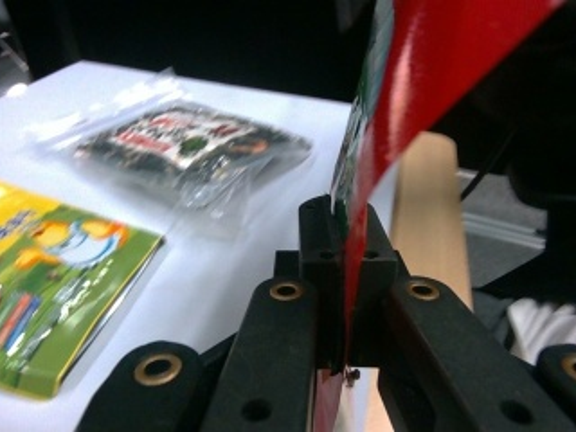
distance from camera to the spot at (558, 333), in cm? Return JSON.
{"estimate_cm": 31.3}
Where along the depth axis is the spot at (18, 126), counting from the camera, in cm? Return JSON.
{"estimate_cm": 44.4}
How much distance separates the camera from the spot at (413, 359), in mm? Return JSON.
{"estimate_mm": 64}
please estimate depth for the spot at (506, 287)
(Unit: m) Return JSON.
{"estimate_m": 0.387}
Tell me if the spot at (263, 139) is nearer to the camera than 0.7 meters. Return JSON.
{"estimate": true}
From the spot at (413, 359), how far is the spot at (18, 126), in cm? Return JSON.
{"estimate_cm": 51.5}
